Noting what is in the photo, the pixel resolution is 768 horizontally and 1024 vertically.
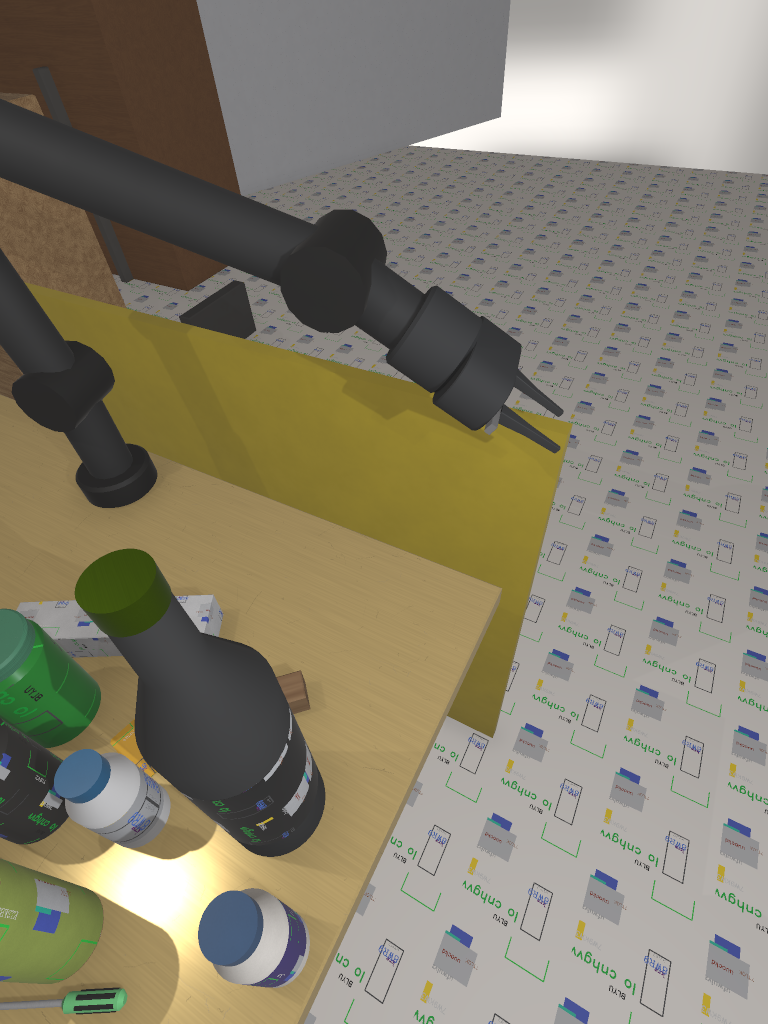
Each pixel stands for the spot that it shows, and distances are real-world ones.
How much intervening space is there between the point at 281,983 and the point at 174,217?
0.522 metres

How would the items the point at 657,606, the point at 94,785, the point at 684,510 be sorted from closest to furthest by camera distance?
1. the point at 94,785
2. the point at 657,606
3. the point at 684,510

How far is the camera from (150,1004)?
349 mm

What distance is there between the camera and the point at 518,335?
223.5 cm

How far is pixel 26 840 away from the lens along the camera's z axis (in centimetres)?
40.4

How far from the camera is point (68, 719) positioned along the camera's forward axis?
448 millimetres

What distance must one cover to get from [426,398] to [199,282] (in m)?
2.580

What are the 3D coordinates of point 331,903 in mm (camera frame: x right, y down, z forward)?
(-37, 276, 379)

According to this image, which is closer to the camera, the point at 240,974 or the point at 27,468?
the point at 240,974

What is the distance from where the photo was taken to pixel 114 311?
0.778 metres

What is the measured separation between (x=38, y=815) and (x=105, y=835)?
59mm

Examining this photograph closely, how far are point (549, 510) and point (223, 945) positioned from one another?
0.501 meters

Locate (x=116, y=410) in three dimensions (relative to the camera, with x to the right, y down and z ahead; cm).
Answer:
(-48.1, -18.2, 96.8)

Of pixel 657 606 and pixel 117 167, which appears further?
pixel 657 606

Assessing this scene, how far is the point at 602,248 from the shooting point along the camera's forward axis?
275.4 cm

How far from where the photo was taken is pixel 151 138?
2.273 metres

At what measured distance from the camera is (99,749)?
0.461 m

